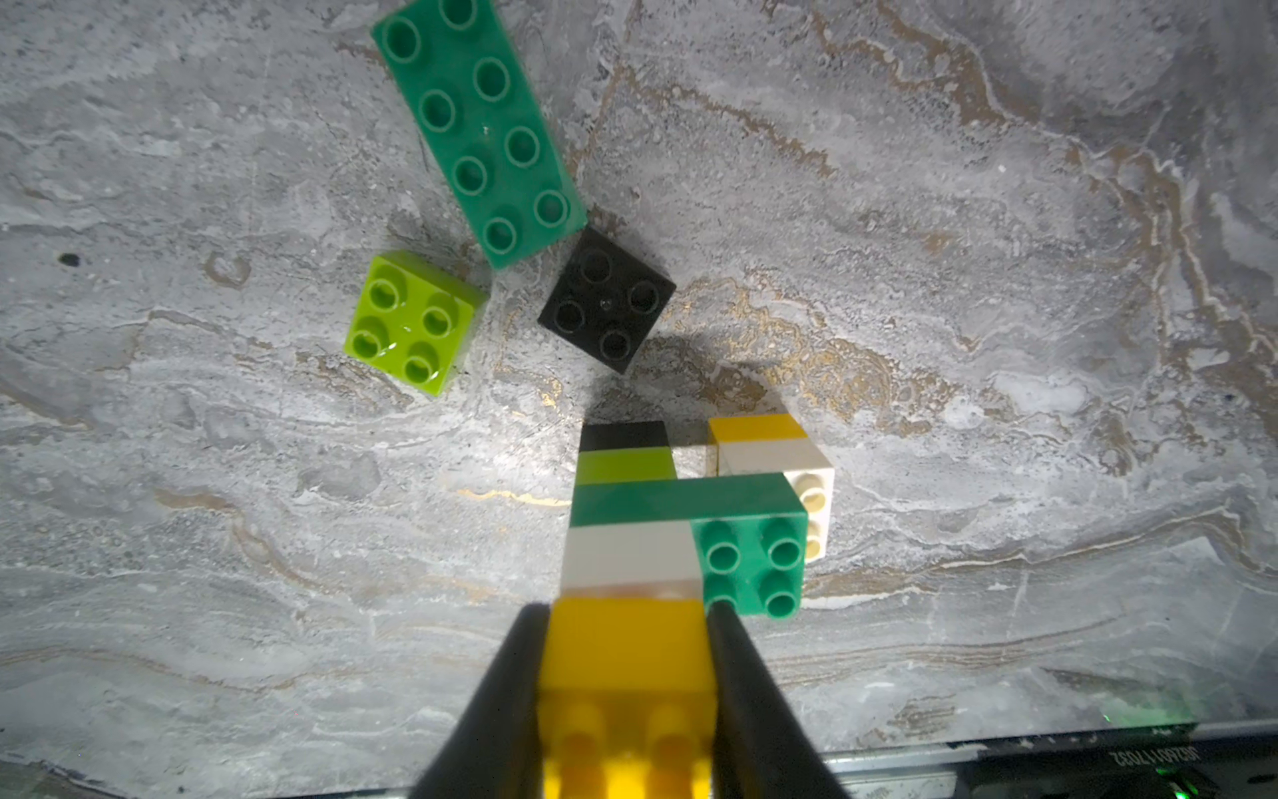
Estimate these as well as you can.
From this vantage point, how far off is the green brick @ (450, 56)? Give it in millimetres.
About 114 millimetres
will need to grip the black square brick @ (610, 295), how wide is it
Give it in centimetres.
About 3.1 centimetres
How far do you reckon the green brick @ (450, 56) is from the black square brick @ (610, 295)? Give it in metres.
About 0.069 metres
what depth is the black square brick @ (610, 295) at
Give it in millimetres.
About 134 millimetres
